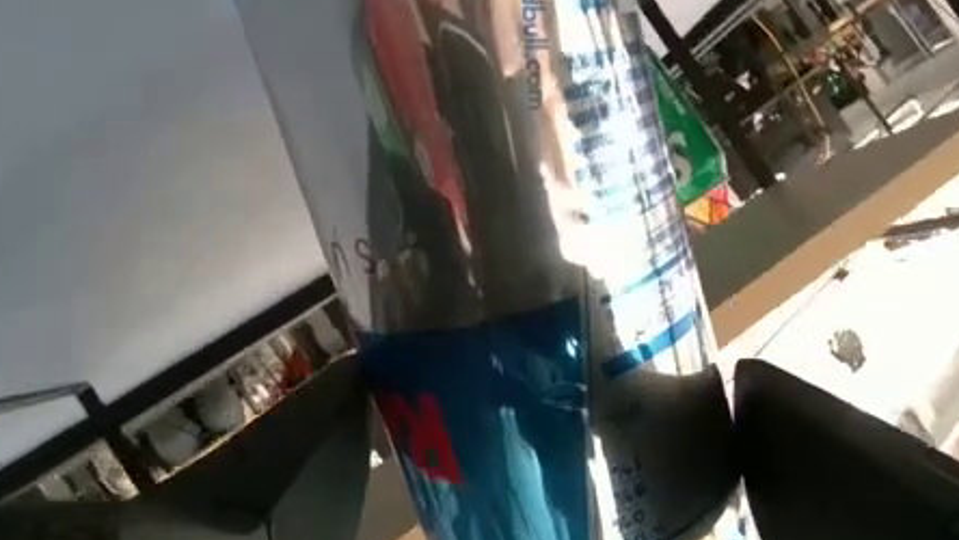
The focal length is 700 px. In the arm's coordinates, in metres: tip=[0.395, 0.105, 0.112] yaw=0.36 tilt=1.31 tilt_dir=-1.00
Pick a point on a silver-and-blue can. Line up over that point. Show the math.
Silver-and-blue can: at (435, 1)
Where the gripper would land: above the image
Gap right in the image ≈ 0.018 m
Gap up in the image ≈ 0.030 m, after correcting for the viewing angle (in raw pixels, the point is below the landing spot)
Image right, in the arm's axes = (cos(yaw), sin(yaw)) = (cos(0.36), sin(0.36)) = (0.936, 0.352)
Image up, in the arm's axes = (-sin(yaw), cos(yaw)) = (-0.352, 0.936)
Move = gap right * image right + gap up * image up = 0.018 * (0.936, 0.352) + 0.030 * (-0.352, 0.936) = (0.006, 0.034) m
New position = tip + move = (0.395, 0.105) + (0.006, 0.034) = (0.401, 0.139) m
Distance to move = sqrt(0.006^2 + 0.034^2) = 0.035 m
Lined up before moving (within 0.02 m)? 0.035 >= 0.02, so no
